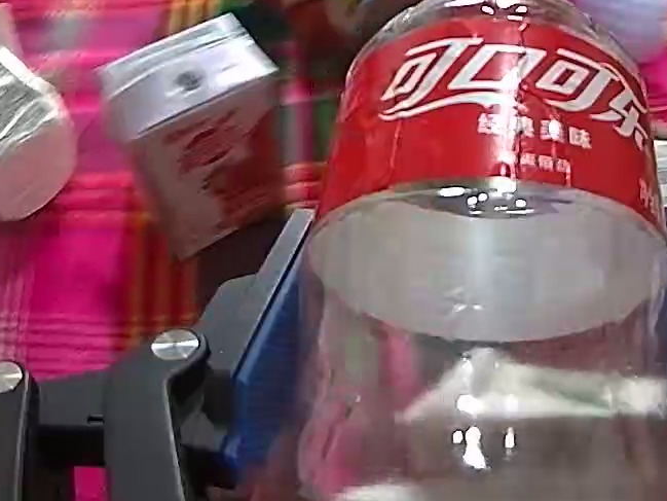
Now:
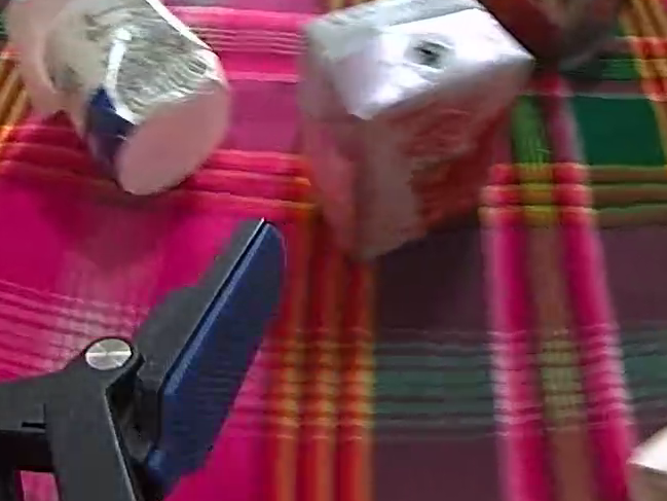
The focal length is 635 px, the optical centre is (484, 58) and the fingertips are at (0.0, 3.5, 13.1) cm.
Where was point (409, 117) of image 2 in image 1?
[177, 136]
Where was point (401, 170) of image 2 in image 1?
[188, 179]
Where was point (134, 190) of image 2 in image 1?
[7, 218]
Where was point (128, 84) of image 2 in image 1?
out of view
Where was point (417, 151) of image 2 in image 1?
[195, 163]
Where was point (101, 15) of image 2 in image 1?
out of view
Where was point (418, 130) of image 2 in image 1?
[187, 146]
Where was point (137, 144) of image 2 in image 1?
out of view
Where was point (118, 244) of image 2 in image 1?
[2, 263]
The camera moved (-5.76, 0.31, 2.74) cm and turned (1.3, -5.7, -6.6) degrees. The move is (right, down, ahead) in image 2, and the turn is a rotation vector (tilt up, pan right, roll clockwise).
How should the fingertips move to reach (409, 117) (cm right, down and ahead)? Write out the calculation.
Match in image 1: (177, 136)
Lens distortion: too large to triangulate
Estimated depth ~ 14.9 cm
Right of the camera = (x - centre x) * depth / focal length = (409 - 484) * 14.9 / 635 = -1.8 cm
Down from the camera = (y - centre y) * depth / focal length = (117 - 58) * 14.9 / 635 = 1.4 cm
Offset = (right, down, depth) - fingertips = (-1.8, 1.4, 14.9) - (0.0, 3.5, 13.1) = (-1.8, -2.1, 1.8) cm
Between the fingers? no
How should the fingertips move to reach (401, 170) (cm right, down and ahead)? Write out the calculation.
Match in image 1: (188, 179)
Lens distortion: too large to triangulate
Estimated depth ~ 16.1 cm
Right of the camera = (x - centre x) * depth / focal length = (401 - 484) * 16.1 / 635 = -2.1 cm
Down from the camera = (y - centre y) * depth / focal length = (170 - 58) * 16.1 / 635 = 2.8 cm
Offset = (right, down, depth) - fingertips = (-2.1, 2.8, 16.1) - (0.0, 3.5, 13.1) = (-2.1, -0.7, 3.0) cm
Between the fingers? no
